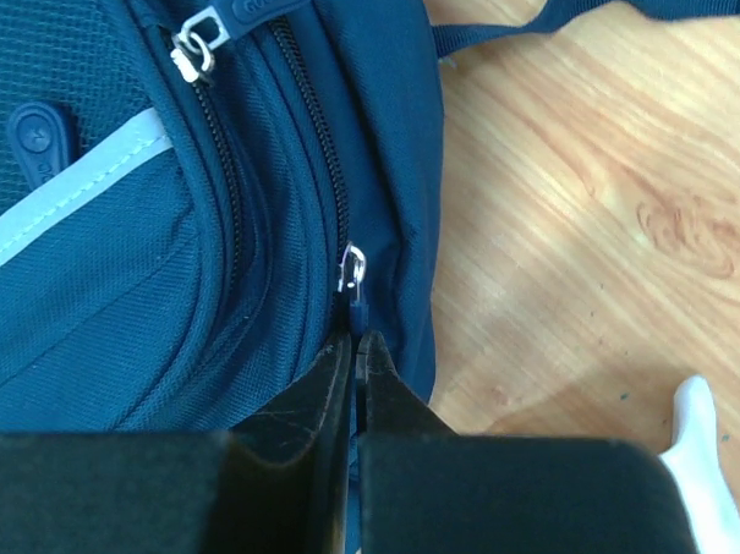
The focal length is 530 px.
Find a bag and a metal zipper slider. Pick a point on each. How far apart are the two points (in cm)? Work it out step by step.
Bag: pixel (133, 179), depth ≈ 11.8 cm
Metal zipper slider: pixel (352, 259), depth ≈ 13.5 cm
Offset across the image ≈ 5.2 cm
Depth offset = 13.5 - 11.8 = 1.7 cm
Straight-line distance = √(offset across the image² + depth offset²) = √(5.2² + 1.7²) = 5.5 cm
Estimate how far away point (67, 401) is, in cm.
13.2
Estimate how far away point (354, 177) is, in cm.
14.3
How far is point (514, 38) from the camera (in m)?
0.209
